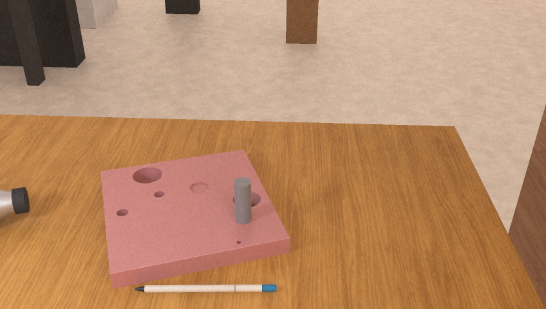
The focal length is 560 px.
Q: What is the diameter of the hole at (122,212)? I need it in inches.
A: 0.5
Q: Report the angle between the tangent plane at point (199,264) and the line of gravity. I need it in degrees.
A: 0
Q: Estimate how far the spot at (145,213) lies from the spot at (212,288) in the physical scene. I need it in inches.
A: 5.3
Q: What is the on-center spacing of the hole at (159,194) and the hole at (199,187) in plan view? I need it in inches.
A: 1.9
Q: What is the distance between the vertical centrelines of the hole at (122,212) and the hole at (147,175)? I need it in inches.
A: 3.1
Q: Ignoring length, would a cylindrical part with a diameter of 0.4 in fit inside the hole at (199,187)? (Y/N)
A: Y
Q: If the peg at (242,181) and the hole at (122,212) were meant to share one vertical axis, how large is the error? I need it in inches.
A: 5.5
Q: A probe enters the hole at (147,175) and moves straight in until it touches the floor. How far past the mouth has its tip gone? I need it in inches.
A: 0.8
